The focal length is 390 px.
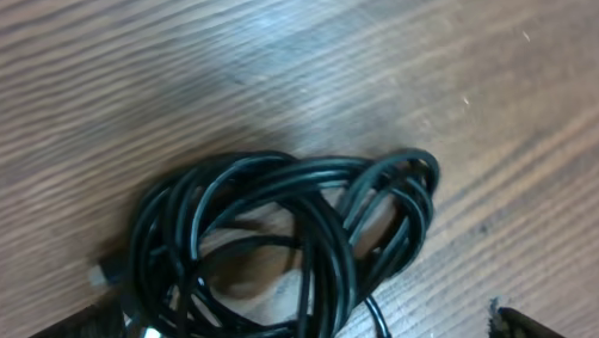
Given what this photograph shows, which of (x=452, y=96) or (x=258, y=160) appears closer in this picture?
(x=258, y=160)

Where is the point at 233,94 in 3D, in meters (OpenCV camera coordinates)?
(-0.029, -0.032, 0.174)

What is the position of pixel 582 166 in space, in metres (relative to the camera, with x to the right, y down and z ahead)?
(0.152, -0.001, 0.202)

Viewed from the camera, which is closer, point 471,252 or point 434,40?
point 434,40

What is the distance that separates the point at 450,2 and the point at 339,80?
0.063 metres

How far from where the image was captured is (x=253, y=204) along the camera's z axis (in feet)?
0.545

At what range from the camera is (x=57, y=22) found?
160 millimetres

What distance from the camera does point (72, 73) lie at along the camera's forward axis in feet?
0.538

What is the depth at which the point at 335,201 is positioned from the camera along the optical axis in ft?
0.598

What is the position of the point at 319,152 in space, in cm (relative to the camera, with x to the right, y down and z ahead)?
(0.9, -0.8, 18.2)

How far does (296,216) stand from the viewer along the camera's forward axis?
0.170 metres

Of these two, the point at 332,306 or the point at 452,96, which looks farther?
the point at 452,96

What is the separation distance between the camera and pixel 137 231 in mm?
166

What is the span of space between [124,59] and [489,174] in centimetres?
18.0

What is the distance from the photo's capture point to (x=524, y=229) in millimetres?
204

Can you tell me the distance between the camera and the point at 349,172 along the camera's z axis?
166 millimetres

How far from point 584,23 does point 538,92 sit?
1.56 inches

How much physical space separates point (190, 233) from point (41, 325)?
0.089 metres

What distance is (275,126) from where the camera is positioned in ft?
0.584

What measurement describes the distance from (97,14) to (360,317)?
0.606ft
